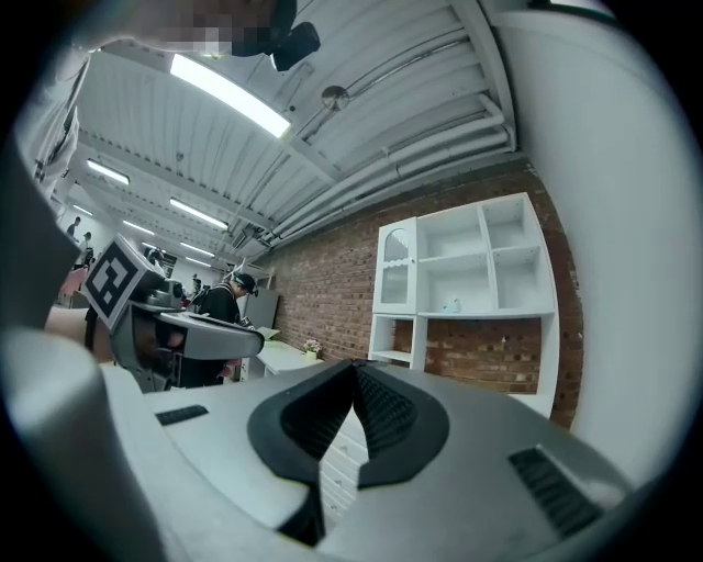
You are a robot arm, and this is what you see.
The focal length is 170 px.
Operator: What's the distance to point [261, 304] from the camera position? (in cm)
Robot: 239.3 cm
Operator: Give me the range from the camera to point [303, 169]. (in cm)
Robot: 182.6 cm
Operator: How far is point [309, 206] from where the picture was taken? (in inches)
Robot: 76.9 in
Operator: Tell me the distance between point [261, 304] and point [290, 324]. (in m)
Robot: 0.598 m
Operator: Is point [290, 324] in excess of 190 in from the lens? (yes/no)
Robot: no
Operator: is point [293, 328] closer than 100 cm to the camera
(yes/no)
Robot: no
